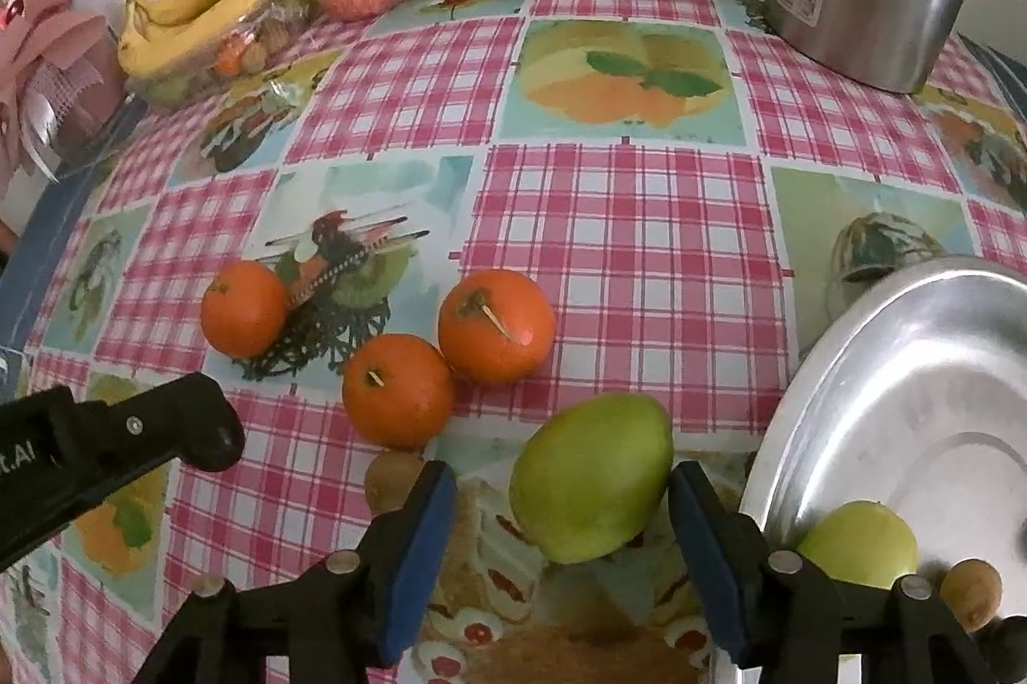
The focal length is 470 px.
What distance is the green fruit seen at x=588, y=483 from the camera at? 11 cm, roughly.
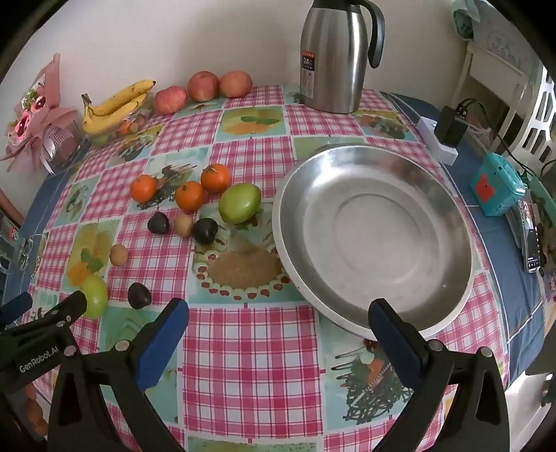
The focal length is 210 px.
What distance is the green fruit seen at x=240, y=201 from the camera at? 21 cm, roughly.
